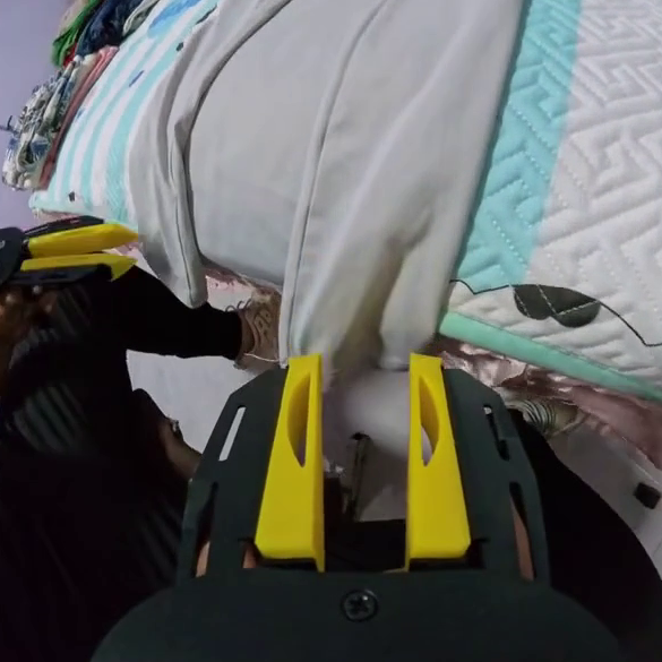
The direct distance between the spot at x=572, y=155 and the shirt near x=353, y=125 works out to 4.7 in.
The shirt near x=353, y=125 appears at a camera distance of 6.6 in.
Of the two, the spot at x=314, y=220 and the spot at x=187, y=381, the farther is the spot at x=187, y=381.
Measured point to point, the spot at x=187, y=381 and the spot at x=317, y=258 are 43.6 in apart.
